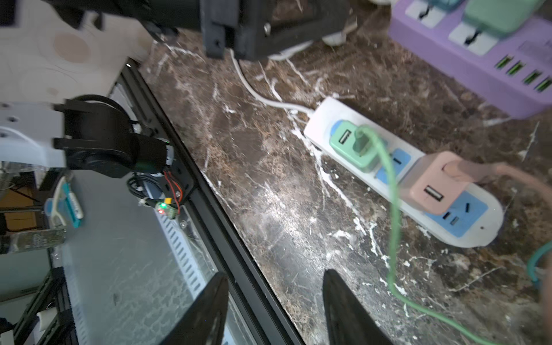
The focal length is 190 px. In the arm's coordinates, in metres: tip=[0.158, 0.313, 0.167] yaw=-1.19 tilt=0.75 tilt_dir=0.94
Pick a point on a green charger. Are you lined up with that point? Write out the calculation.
Green charger: pixel (349, 140)
Spot straight below the gripper: (331, 233)
Offset right in the image ≈ 0.032 m
Offset up in the image ≈ 0.084 m
Image right, in the arm's axes = (cos(yaw), sin(yaw)) = (cos(-1.19), sin(-1.19)) = (0.372, -0.928)
Image up, in the arm's axes = (-sin(yaw), cos(yaw)) = (0.928, 0.372)
Move = offset right · image right + offset up · image up = 0.032 · (0.372, -0.928) + 0.084 · (0.928, 0.372) = (0.090, 0.002) m
New position = tip + move = (0.158, 0.313) + (0.090, 0.002) = (0.248, 0.315) m
Length of the move = √(0.090² + 0.002²) = 0.090 m
Lined up (within 0.02 m)? 0.090 ≥ 0.02, so no
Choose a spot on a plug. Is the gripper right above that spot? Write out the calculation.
Plug: pixel (428, 188)
Spot straight below the gripper: (331, 233)
Offset right in the image ≈ 0.083 m
Offset up in the image ≈ 0.044 m
Image right, in the arm's axes = (cos(yaw), sin(yaw)) = (cos(-1.19), sin(-1.19)) = (0.372, -0.928)
Image up, in the arm's axes = (-sin(yaw), cos(yaw)) = (0.928, 0.372)
Move = offset right · image right + offset up · image up = 0.083 · (0.372, -0.928) + 0.044 · (0.928, 0.372) = (0.072, -0.061) m
New position = tip + move = (0.158, 0.313) + (0.072, -0.061) = (0.230, 0.252) m
Length of the move = √(0.072² + (-0.061)²) = 0.094 m
Lined up (within 0.02 m)? 0.094 ≥ 0.02, so no
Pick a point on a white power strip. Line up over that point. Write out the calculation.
White power strip: pixel (332, 111)
Spot straight below the gripper: (331, 233)
Offset right in the image ≈ 0.012 m
Offset up in the image ≈ 0.131 m
Image right, in the arm's axes = (cos(yaw), sin(yaw)) = (cos(-1.19), sin(-1.19)) = (0.372, -0.928)
Image up, in the arm's axes = (-sin(yaw), cos(yaw)) = (0.928, 0.372)
Move = offset right · image right + offset up · image up = 0.012 · (0.372, -0.928) + 0.131 · (0.928, 0.372) = (0.126, 0.038) m
New position = tip + move = (0.158, 0.313) + (0.126, 0.038) = (0.284, 0.351) m
Length of the move = √(0.126² + 0.038²) = 0.132 m
Lined up before the move (within 0.02 m)? 0.132 ≥ 0.02, so no
